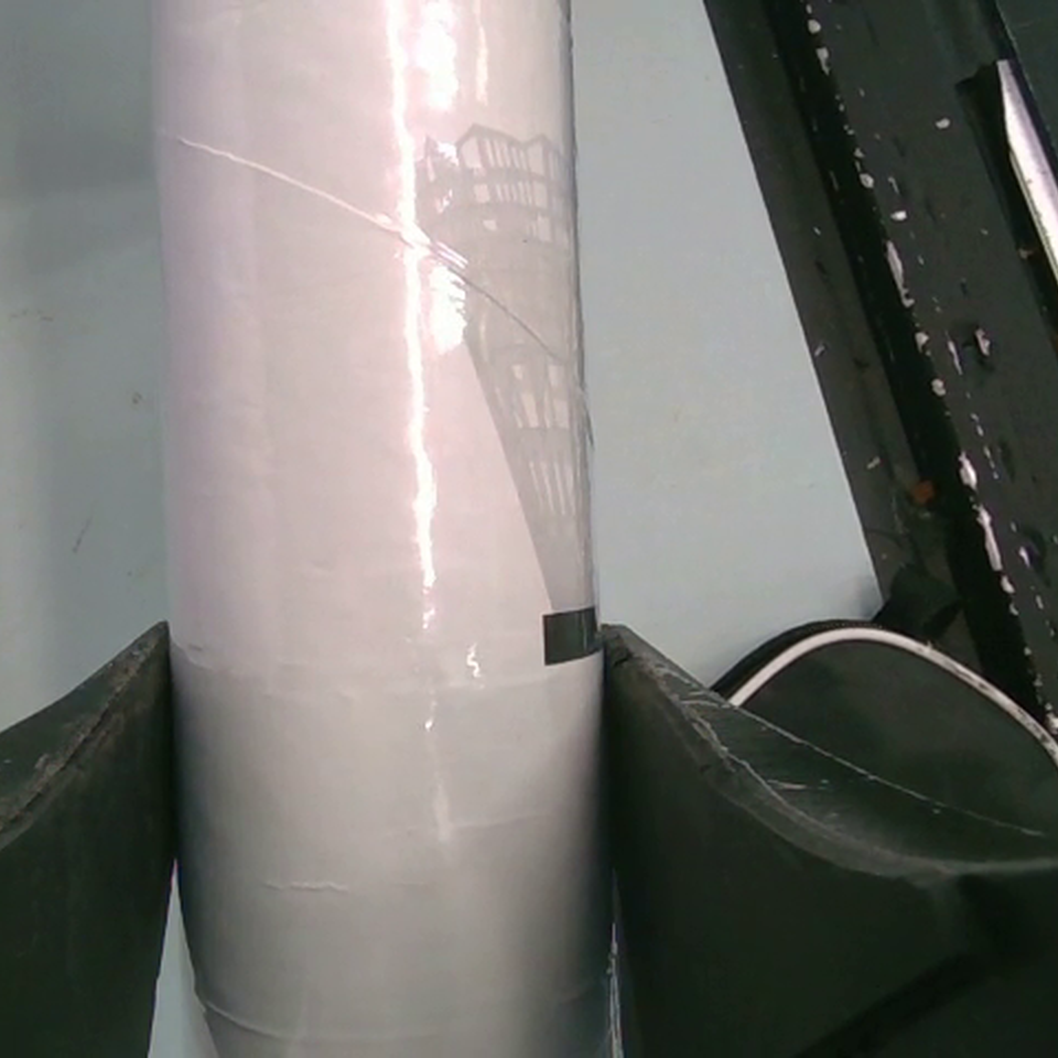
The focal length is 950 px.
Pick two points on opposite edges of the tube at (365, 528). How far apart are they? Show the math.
Physical size ≈ 5.3 cm
Edges: (170, 535), (588, 521)
Size in the image = √((588 - 170)² + (535 - 521)²) = 418 px
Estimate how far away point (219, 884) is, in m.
0.114
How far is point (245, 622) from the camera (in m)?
0.111
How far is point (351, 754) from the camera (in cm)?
10.6
